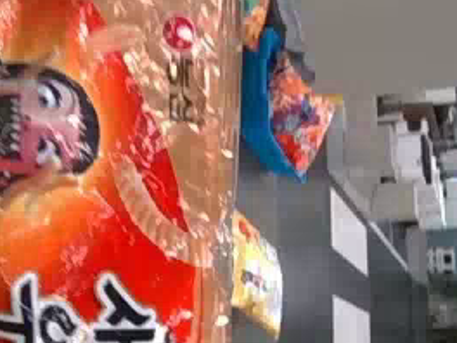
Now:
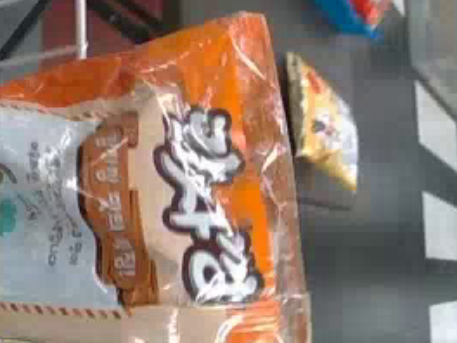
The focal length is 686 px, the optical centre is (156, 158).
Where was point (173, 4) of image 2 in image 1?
hidden
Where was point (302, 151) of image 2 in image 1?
[231, 302]
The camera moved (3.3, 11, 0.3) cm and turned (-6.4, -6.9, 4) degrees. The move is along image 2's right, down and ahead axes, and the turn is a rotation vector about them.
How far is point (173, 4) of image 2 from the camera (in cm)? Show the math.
In image 1: hidden, so can't triangulate
Depth ≈ 91.0 cm
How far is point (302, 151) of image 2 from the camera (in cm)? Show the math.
In image 1: (231, 302)
Lens distortion: small
With the camera's turn undone = (231, 302) rotated by (6.4, 6.9, -4) degrees = (321, 217)
Shift in y = 217 − 151 = 66 px
Pixels from centre = 217 − 158 = 59 px
Depth = (focal length × move down − pixels from centre × move ahead) / shift = (686 × 11 − 59 × 0.3) / 66 = (7546 − 17.7) / 66 = 7528.3 / 66 = 114.1 cm
